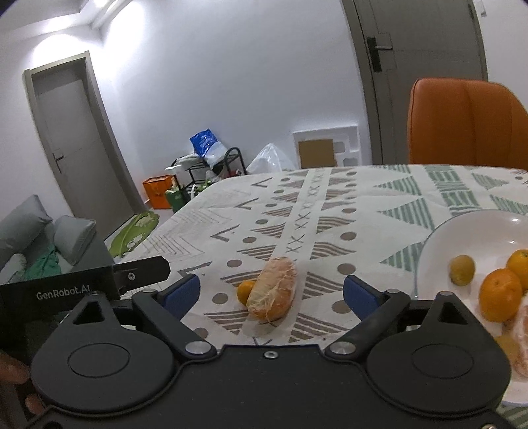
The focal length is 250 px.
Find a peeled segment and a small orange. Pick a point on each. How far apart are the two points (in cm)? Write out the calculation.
Peeled segment: pixel (272, 289), depth ≈ 21.1 cm
Small orange: pixel (246, 291), depth ≈ 22.1 cm
Difference in the image plane ≈ 2.5 cm
Depth difference = 22.1 − 21.1 = 1.0 cm
Distance = √(difference in the image plane² + depth difference²) = √(2.5² + 1.0²) = 2.7 cm
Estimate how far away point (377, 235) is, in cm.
25.5
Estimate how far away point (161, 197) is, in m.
2.331
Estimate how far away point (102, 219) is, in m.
2.164
